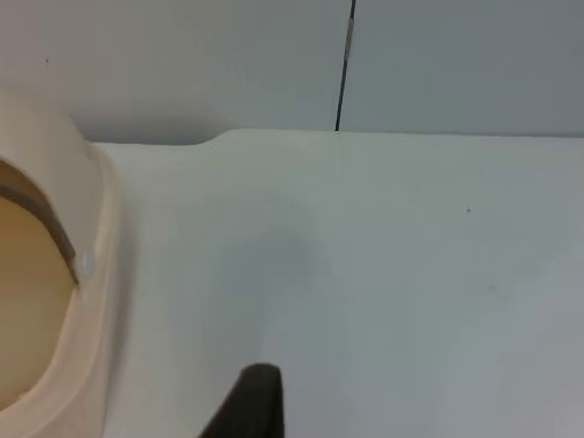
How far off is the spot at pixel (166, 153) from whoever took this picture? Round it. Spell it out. Seventy-two centimetres
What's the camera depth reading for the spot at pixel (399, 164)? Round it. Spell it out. Seventy-two centimetres
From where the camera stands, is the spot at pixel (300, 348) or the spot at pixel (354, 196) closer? The spot at pixel (300, 348)
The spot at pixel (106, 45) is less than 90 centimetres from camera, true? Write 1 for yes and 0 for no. 1
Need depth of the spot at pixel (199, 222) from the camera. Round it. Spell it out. Sixty-six centimetres
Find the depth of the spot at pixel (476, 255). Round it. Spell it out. Sixty-five centimetres
